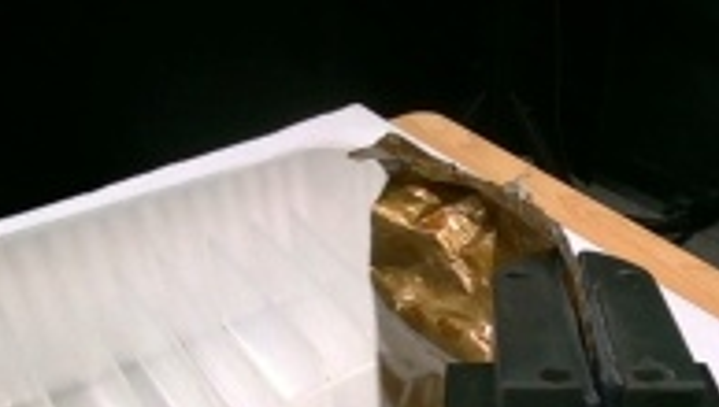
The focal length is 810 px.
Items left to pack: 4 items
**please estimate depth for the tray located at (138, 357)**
46cm.

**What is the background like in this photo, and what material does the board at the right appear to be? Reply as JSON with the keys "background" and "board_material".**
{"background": "dark", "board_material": "wood"}

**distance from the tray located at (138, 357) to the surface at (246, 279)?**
7cm.

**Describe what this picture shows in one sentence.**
Black gripper jaws hold the edge of a crinkled wrapper with a shiny gold inside, next to a ridged, whitish plastic tray, with a wooden board and a dark background behind.

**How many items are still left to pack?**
There are 4 items left to pack.

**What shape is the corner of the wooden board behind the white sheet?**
Rounded

